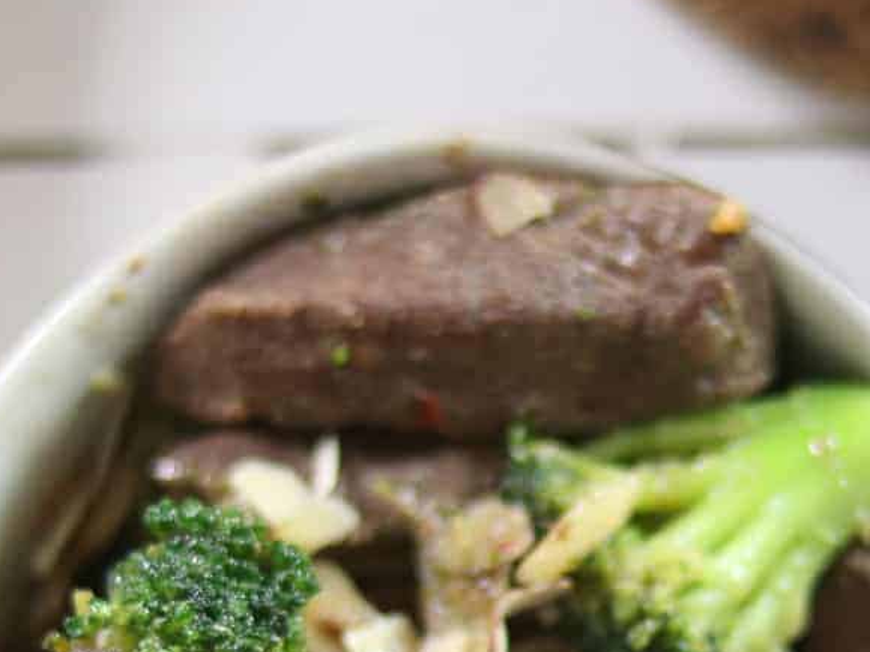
(1) Can you estimate how long the beef chunk with sauce near x=483, y=313 is? Tell me briefly.
Solution: The real-world length of the beef chunk with sauce near x=483, y=313 comes to approximately 6.0 cm.
(2) What's the camera's distance to the beef chunk with sauce near x=483, y=313? Tell me briefly.
Solution: The beef chunk with sauce near x=483, y=313 sits 26.0 cm from the camera.
(3) How much is the width of the beef chunk with sauce near x=483, y=313? Tell me briefly.
Solution: To grasp the beef chunk with sauce near x=483, y=313, the gripper must open about 2.5 cm.
